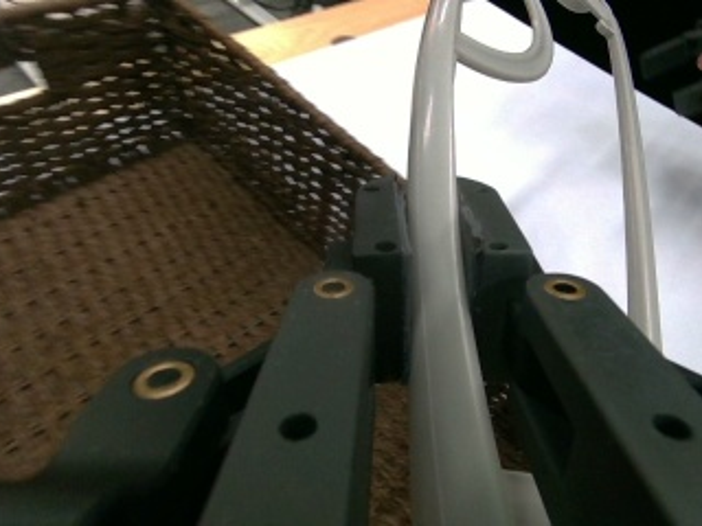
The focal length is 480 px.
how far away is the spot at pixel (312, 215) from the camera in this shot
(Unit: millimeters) It's roughly 335 millimeters from the lens.
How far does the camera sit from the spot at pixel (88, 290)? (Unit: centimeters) About 31.4 centimeters from the camera.
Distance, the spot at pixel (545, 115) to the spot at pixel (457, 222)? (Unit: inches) ~20.1 inches
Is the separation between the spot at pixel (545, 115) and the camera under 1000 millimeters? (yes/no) yes
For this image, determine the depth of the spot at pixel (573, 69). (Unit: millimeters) 620 millimeters, roughly.
